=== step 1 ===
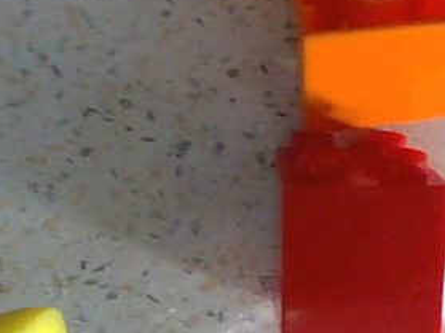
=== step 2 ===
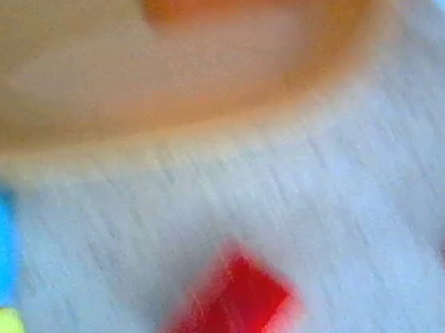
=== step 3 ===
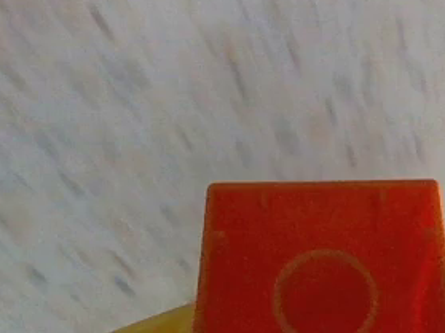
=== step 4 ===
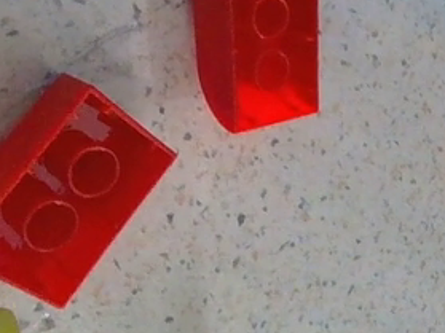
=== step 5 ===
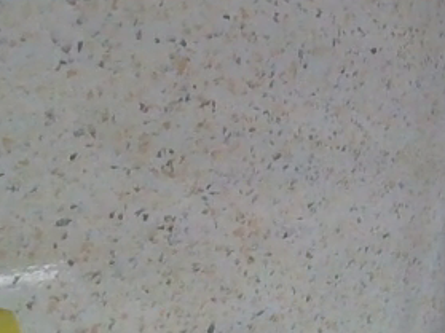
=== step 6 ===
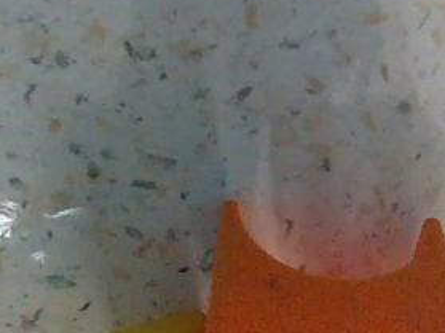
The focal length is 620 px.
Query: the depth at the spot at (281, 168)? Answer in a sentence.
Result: Along the camera's viewing axis, the spot at (281, 168) is 8.9cm out.
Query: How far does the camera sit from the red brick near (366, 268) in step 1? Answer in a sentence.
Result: The red brick near (366, 268) in step 1 sits 11.6cm from the camera.
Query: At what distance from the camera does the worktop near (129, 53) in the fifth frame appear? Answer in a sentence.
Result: The camera sees the worktop near (129, 53) in the fifth frame at a depth of 18.6cm.
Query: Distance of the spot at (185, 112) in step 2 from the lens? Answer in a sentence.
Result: By my estimate, the spot at (185, 112) in step 2 is 24.0cm from the camera.
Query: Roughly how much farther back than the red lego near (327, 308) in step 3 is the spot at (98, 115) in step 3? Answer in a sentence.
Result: The depth offset of the spot at (98, 115) in step 3 relative to the red lego near (327, 308) in step 3 is 4.7cm.
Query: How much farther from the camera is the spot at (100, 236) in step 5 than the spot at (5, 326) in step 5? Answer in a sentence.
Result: Relative to the camera, the spot at (100, 236) in step 5 is deeper than the spot at (5, 326) in step 5 by 10.4cm.
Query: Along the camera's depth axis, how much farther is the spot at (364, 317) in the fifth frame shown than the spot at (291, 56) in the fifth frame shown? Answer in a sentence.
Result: The depth offset of the spot at (364, 317) in the fifth frame shown relative to the spot at (291, 56) in the fifth frame shown is 10.9cm.
